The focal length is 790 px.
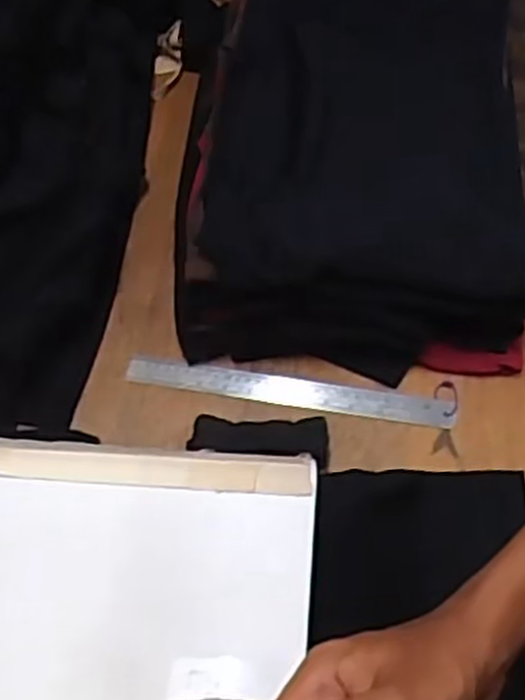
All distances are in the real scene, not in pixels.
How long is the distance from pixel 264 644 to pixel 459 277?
37.3 cm

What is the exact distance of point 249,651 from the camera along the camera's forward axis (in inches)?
20.72

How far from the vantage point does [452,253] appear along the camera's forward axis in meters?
0.760

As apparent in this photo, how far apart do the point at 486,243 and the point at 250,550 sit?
0.393 meters

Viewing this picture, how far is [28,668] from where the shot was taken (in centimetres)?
52.9

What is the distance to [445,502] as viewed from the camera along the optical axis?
727 mm

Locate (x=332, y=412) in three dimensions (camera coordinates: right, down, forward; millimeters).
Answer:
(69, 59, 775)

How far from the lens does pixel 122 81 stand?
928mm

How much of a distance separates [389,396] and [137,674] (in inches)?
14.24

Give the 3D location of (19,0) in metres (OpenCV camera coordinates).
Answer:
(-0.235, -0.341, 0.770)

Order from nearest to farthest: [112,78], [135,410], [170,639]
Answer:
[170,639] → [135,410] → [112,78]

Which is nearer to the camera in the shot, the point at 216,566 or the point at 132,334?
the point at 216,566

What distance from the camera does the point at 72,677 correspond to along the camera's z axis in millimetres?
524

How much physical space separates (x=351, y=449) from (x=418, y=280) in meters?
0.173

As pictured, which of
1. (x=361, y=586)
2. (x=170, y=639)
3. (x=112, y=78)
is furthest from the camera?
(x=112, y=78)

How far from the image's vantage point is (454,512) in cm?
72.5

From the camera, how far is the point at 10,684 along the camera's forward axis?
52.7cm

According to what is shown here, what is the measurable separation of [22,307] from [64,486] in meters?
0.228

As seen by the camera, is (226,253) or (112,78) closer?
(226,253)

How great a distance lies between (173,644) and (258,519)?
0.306 ft

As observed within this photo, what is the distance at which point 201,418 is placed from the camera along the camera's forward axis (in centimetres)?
75.9

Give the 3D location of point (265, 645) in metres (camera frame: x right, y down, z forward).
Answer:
(0.004, 0.184, 0.526)

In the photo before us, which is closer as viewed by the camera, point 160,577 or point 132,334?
point 160,577
